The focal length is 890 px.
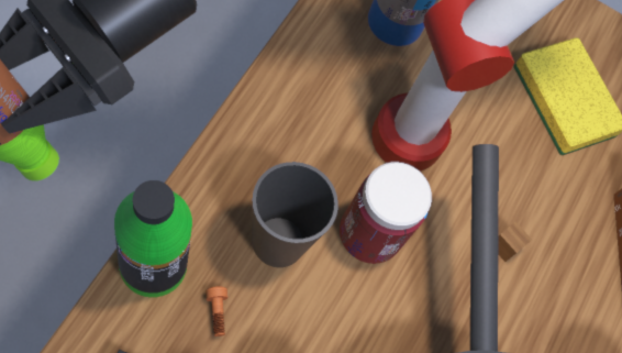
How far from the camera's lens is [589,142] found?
2.934ft

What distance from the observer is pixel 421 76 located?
0.762 meters

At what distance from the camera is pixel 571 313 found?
33.00 inches

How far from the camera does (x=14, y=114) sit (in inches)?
22.82

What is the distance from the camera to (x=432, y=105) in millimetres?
768

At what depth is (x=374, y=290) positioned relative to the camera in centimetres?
81.5

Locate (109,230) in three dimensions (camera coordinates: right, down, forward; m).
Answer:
(-0.335, 0.089, 1.470)

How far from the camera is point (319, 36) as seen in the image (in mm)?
909

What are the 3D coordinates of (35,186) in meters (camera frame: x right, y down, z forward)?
(-0.459, 0.016, 1.478)

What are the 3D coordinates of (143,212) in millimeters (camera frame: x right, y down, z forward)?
(-120, 26, 636)

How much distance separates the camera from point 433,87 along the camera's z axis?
2.452 ft

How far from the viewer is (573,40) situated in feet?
3.046
